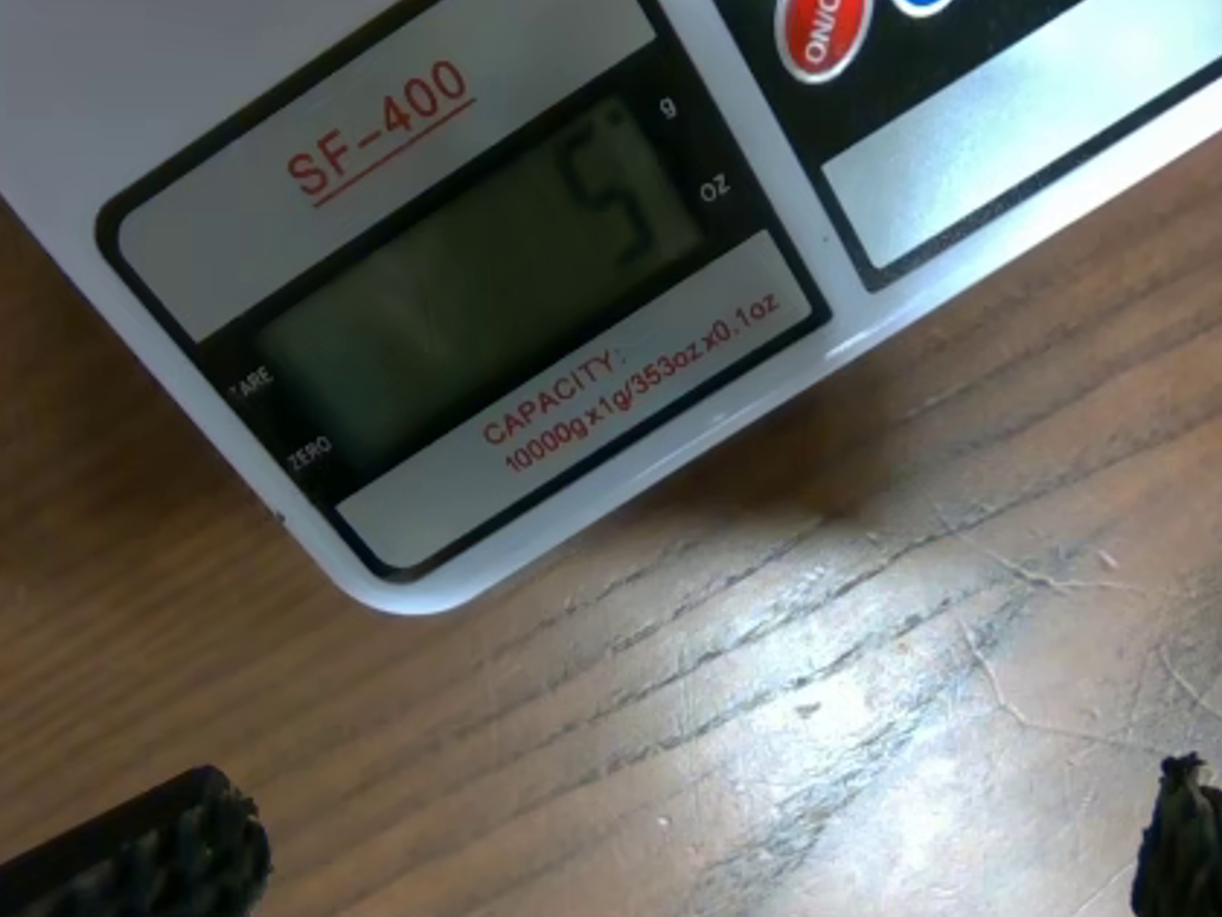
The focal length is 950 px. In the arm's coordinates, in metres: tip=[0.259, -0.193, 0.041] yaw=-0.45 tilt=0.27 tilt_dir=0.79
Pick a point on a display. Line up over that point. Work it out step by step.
Display: pixel (449, 315)
Going straight down, the gripper lands at: (673, 651)
Error right in the picture ≈ -0.028 m
Error up in the picture ≈ 0.052 m
Picture right, in the arm's axes = (cos(yaw), sin(yaw)) = (cos(-0.45), sin(-0.45)) = (0.900, -0.435)
Picture up, in the arm's axes = (-sin(yaw), cos(yaw)) = (0.435, 0.900)
Move = error right * picture right + error up * picture up = -0.028 * (0.900, -0.435) + 0.052 * (0.435, 0.900) = (-0.003, 0.059) m
Goal = tip + move = (0.259, -0.193) + (-0.003, 0.059) = (0.256, -0.134) m
Length of the move = sqrt((-0.003)^2 + 0.059^2) = 0.059 m
Lined up already (within 0.02 m)? 0.059 >= 0.02, so no
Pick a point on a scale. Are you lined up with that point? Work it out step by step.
Scale: pixel (487, 225)
Going straight down, the gripper lands at: (673, 651)
Error right in the picture ≈ -0.023 m
Error up in the picture ≈ 0.062 m
Picture right, in the arm's axes = (cos(yaw), sin(yaw)) = (cos(-0.45), sin(-0.45)) = (0.900, -0.435)
Picture up, in the arm's axes = (-sin(yaw), cos(yaw)) = (0.435, 0.900)
Move = error right * picture right + error up * picture up = -0.023 * (0.900, -0.435) + 0.062 * (0.435, 0.900) = (0.006, 0.066) m
Goal = tip + move = (0.259, -0.193) + (0.006, 0.066) = (0.265, -0.127) m
Length of the move = sqrt(0.006^2 + 0.066^2) = 0.066 m
Lined up (within 0.02 m)? 0.066 >= 0.02, so no
